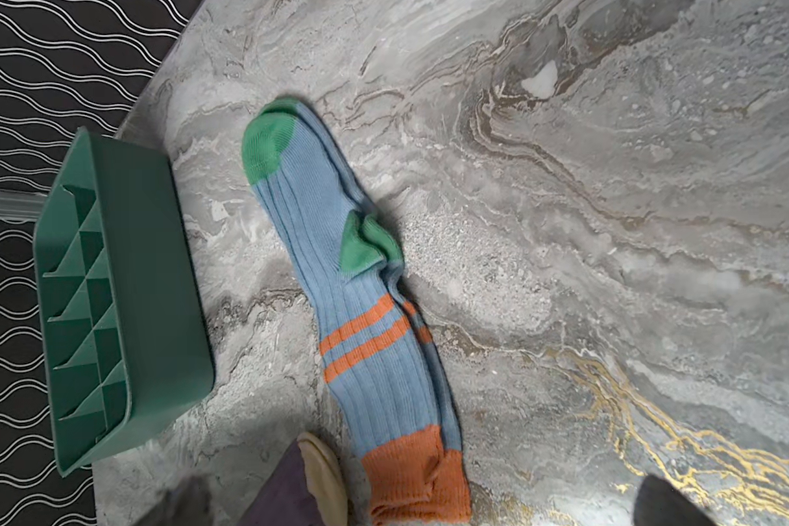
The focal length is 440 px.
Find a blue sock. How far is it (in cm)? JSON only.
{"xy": [363, 317], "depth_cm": 31.6}
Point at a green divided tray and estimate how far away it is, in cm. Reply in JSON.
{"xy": [162, 317], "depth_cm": 43.2}
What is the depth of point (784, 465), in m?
0.179
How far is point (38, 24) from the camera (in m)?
0.509
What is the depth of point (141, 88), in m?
0.627
